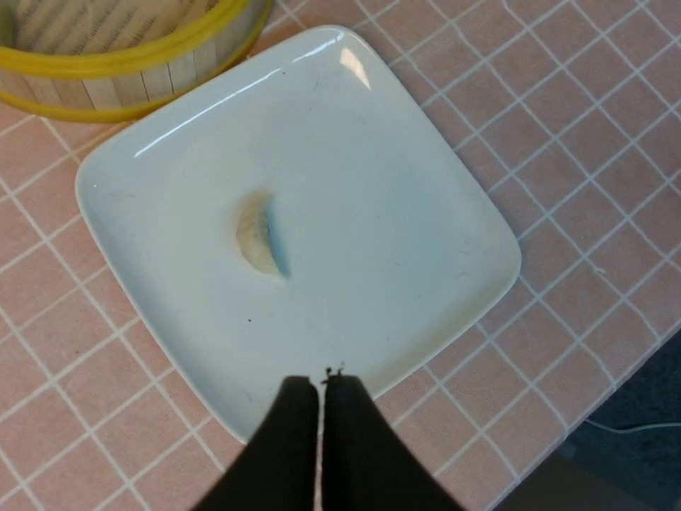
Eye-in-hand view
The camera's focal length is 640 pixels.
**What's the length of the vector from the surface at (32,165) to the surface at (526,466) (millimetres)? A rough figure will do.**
The straight-line distance between the surface at (32,165) and the surface at (526,466) is 384 mm.

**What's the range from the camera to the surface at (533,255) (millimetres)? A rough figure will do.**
Looking through the camera, the surface at (533,255) is about 467 mm away.

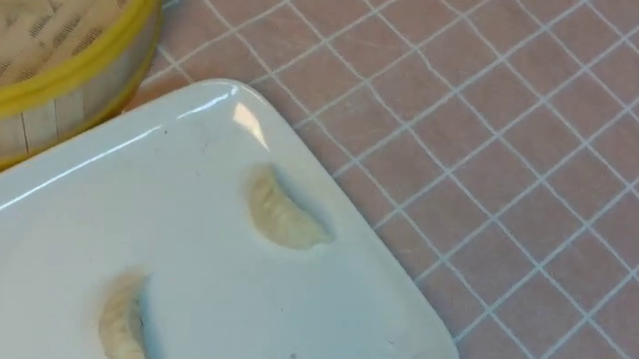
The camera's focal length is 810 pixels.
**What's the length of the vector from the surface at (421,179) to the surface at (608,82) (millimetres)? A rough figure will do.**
The straight-line distance between the surface at (421,179) and the surface at (608,82) is 173 mm.

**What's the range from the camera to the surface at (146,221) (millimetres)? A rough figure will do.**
Looking through the camera, the surface at (146,221) is about 450 mm away.

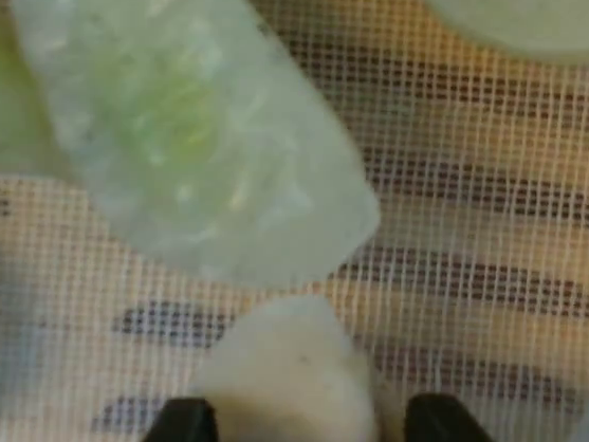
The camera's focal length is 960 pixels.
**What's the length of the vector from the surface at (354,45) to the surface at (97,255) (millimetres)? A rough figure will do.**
The straight-line distance between the surface at (354,45) and the surface at (97,255) is 49 mm.

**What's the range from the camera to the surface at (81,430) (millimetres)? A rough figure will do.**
Looking through the camera, the surface at (81,430) is about 144 mm away.

